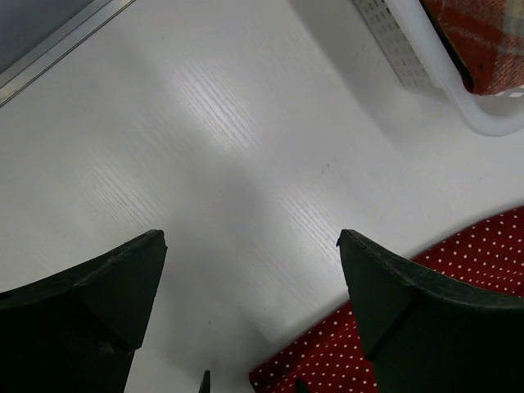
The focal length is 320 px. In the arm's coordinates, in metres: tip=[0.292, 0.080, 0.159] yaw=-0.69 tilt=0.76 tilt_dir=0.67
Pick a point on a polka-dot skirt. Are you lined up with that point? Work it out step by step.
Polka-dot skirt: at (483, 257)
Where the gripper would land, going straight down: (225, 195)
Gap right in the image ≈ 0.273 m
Gap up in the image ≈ -0.074 m
Image right, in the arm's axes = (cos(yaw), sin(yaw)) = (cos(-0.69), sin(-0.69)) = (0.771, -0.637)
Image up, in the arm's axes = (-sin(yaw), cos(yaw)) = (0.637, 0.771)
Move = gap right * image right + gap up * image up = 0.273 * (0.771, -0.637) + (-0.074) * (0.637, 0.771) = (0.163, -0.231) m
New position = tip + move = (0.292, 0.080) + (0.163, -0.231) = (0.455, -0.151) m
Length of the move = sqrt(0.163^2 + (-0.231)^2) = 0.283 m
Lined up (within 0.02 m)? 0.283 >= 0.02, so no
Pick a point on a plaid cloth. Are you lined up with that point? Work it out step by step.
Plaid cloth: at (481, 32)
Where the gripper would land, going straight down: (225, 195)
Gap right in the image ≈ 0.139 m
Gap up in the image ≈ 0.106 m
Image right, in the arm's axes = (cos(yaw), sin(yaw)) = (cos(-0.69), sin(-0.69)) = (0.771, -0.637)
Image up, in the arm's axes = (-sin(yaw), cos(yaw)) = (0.637, 0.771)
Move = gap right * image right + gap up * image up = 0.139 * (0.771, -0.637) + 0.106 * (0.637, 0.771) = (0.175, -0.007) m
New position = tip + move = (0.292, 0.080) + (0.175, -0.007) = (0.467, 0.073) m
Length of the move = sqrt(0.175^2 + (-0.007)^2) = 0.175 m
Lined up (within 0.02 m)? 0.175 >= 0.02, so no
